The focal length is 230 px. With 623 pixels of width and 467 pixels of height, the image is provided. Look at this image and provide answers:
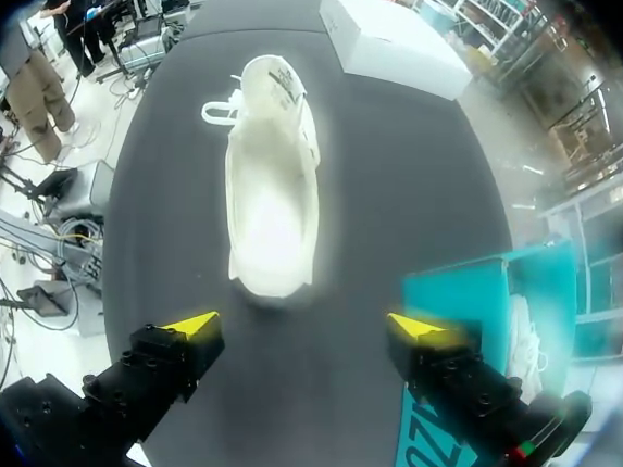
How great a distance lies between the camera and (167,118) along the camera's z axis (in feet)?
0.92

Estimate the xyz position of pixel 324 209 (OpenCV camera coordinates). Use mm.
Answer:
(16, -30, 283)

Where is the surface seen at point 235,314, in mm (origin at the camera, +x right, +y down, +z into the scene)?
(-84, 90, 234)

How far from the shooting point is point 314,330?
24.4 cm

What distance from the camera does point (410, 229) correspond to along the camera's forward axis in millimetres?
297

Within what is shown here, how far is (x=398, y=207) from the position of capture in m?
0.30

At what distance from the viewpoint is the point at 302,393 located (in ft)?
0.73

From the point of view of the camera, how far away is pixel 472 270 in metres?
0.16

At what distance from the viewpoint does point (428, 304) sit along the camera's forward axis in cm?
21.9

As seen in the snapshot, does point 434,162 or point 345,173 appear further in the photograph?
point 434,162

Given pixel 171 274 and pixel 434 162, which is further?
pixel 434 162

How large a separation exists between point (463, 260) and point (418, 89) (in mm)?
370

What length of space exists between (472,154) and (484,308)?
377 mm

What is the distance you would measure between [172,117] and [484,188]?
57.6cm

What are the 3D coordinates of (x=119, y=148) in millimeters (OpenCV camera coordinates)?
(-1203, -541, 987)

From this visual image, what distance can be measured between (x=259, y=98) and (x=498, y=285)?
0.786ft

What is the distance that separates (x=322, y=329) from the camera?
24.6 cm

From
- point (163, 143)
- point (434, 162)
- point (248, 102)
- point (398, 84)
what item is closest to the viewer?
point (248, 102)

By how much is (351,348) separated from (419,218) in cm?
19.9

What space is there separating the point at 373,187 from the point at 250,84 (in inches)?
8.34

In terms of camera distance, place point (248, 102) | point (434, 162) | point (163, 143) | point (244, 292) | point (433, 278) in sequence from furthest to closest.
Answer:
point (434, 162), point (163, 143), point (244, 292), point (433, 278), point (248, 102)

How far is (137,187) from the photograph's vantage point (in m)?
0.25

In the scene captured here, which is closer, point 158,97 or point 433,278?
point 433,278
